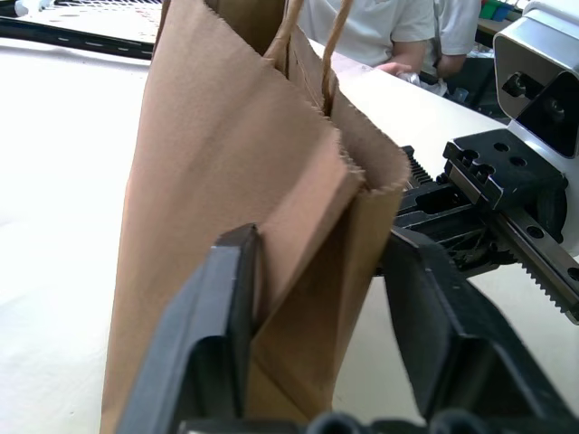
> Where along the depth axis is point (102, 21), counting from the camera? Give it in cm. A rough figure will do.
That's 49 cm.
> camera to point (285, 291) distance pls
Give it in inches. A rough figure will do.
Depth: 3 in.
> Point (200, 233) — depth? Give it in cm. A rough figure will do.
It's about 11 cm away.
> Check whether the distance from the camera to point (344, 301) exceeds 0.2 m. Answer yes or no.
No
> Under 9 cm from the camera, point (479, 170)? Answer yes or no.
No
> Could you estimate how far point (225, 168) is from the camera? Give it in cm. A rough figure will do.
It's 11 cm away.
